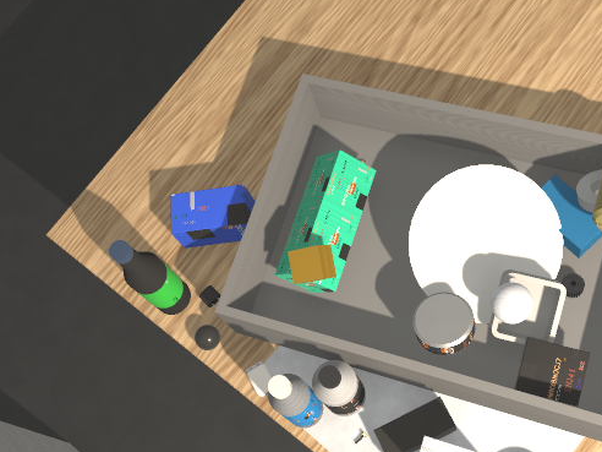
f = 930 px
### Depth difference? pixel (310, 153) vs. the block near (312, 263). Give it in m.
about 0.22 m

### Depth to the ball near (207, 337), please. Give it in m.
about 1.41 m

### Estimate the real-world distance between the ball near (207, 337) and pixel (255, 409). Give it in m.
about 0.68 m

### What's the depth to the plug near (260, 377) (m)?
about 1.40 m

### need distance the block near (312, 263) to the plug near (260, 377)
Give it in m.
about 0.21 m

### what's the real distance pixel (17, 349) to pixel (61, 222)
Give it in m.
about 0.76 m

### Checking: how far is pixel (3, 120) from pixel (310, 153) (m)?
about 1.25 m

